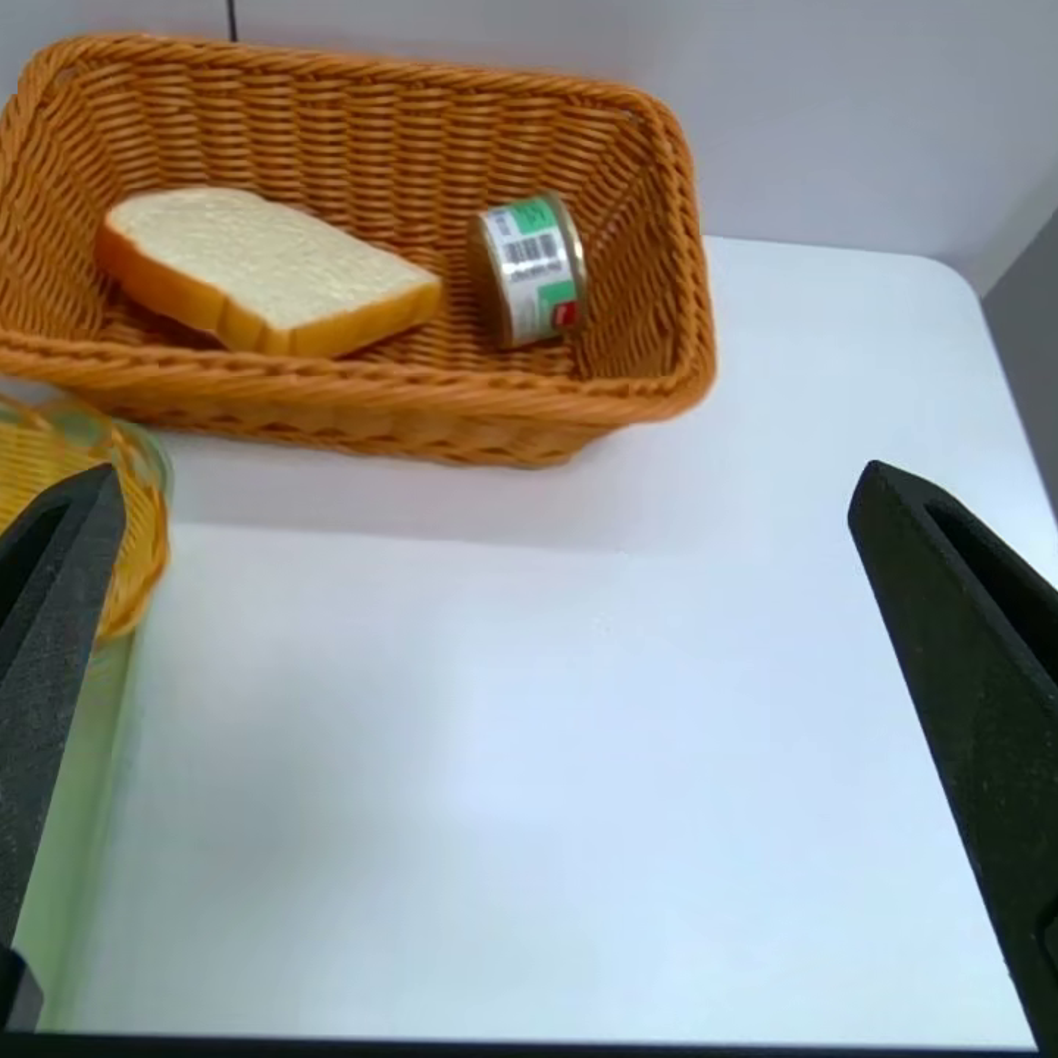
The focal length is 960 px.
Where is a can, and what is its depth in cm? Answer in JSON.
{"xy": [528, 247], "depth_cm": 39.9}
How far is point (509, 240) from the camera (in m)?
0.40
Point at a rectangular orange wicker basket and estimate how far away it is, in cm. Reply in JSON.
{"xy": [376, 141], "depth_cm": 45.3}
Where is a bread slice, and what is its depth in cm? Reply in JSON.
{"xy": [221, 254], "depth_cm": 39.9}
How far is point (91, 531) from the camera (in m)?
0.11
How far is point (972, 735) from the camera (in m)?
0.09
